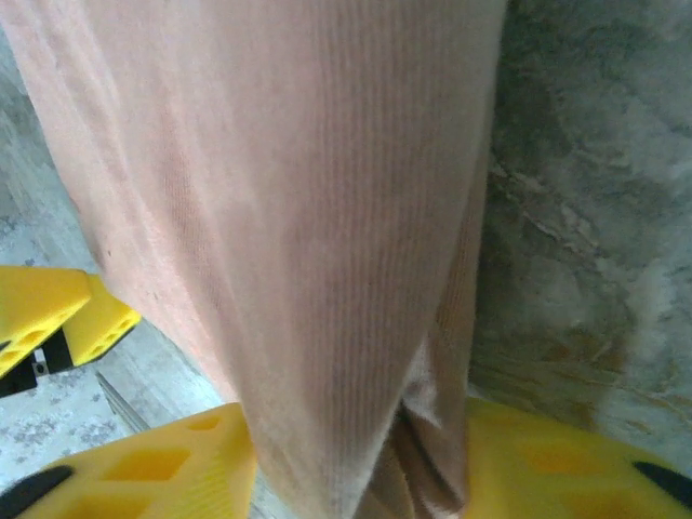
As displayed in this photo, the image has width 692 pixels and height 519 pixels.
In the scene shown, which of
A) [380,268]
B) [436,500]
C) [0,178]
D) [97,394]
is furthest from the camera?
[97,394]

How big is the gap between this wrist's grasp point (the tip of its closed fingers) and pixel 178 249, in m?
0.06

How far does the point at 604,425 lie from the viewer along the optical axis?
74mm

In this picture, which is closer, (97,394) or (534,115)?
(534,115)

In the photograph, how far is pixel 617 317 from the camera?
0.213ft

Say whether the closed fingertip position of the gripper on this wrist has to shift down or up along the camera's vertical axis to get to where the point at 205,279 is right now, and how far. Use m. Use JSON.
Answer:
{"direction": "up", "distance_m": 0.031}

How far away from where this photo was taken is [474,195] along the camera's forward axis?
0.212ft

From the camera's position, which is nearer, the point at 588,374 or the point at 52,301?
the point at 588,374

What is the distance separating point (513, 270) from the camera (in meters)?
0.07

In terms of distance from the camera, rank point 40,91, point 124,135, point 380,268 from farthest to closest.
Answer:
point 40,91 → point 124,135 → point 380,268

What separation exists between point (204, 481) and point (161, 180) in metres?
0.07

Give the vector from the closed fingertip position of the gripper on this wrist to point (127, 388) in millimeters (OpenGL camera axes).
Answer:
(-245, -107, -371)

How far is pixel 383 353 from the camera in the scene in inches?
2.46

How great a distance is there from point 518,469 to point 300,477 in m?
0.04

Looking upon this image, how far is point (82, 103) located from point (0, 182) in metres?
0.54

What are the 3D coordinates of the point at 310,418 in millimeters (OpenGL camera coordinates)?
(-6, -26, -68)

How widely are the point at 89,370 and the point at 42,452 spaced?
0.412 ft

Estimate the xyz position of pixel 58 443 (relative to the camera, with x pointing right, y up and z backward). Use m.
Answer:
(-0.428, -0.273, -0.620)

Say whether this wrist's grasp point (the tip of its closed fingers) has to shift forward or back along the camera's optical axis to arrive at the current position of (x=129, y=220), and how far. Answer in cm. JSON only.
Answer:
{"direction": "forward", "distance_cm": 5.2}

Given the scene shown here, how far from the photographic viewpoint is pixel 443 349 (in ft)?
0.23

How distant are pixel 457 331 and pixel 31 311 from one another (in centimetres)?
18.3

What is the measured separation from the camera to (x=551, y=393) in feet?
0.26

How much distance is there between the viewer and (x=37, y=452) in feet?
1.97

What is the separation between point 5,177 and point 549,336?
584 mm

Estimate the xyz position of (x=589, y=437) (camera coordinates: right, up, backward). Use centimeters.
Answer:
(4.1, -3.0, -7.1)

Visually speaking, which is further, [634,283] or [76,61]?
[76,61]

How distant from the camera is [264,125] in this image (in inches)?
2.29
